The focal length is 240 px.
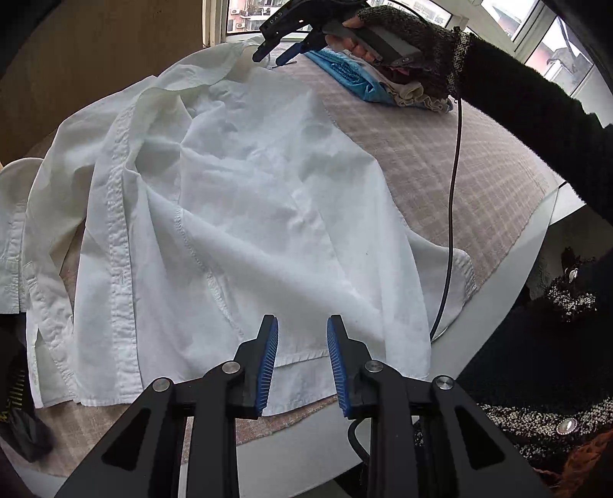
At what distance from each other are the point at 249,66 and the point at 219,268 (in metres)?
0.33

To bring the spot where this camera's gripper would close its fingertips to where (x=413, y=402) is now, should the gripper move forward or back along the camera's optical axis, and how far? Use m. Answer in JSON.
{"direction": "back", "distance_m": 0.069}

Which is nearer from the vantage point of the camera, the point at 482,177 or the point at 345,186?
the point at 345,186

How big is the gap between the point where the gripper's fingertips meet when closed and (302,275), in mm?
52

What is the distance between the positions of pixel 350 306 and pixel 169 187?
20.2cm

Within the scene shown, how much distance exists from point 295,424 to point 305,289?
111 millimetres

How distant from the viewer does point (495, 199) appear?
0.32 m

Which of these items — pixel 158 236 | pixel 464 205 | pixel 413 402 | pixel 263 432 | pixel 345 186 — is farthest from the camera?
pixel 464 205

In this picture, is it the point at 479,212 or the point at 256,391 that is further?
the point at 479,212

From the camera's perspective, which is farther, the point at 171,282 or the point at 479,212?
the point at 479,212

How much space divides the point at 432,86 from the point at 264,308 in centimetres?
48.2

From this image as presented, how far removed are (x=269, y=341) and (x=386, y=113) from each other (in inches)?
15.46

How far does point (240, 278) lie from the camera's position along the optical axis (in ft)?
0.58

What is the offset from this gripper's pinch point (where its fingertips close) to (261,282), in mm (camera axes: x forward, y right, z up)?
(44, -32, 17)

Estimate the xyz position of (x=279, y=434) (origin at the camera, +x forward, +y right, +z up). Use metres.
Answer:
(0.149, -0.020, -0.140)

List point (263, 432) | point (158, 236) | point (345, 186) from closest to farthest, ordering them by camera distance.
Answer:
1. point (263, 432)
2. point (158, 236)
3. point (345, 186)

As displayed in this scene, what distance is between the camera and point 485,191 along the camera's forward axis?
0.32 metres

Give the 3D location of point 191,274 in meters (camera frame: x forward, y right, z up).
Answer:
(0.179, -0.093, -0.012)

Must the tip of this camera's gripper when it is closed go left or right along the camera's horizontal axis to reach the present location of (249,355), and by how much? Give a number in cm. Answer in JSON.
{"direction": "left", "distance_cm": 2.1}

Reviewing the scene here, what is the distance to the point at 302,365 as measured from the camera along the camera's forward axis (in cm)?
17.0

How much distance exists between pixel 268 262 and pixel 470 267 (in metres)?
0.25

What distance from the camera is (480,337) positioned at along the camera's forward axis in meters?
0.21

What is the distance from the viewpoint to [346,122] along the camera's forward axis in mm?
289

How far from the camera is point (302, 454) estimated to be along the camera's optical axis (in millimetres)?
145

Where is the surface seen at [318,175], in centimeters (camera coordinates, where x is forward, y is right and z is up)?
(22.3, 1.4, 8.3)

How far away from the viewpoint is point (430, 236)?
0.24 metres

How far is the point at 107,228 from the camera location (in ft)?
0.57
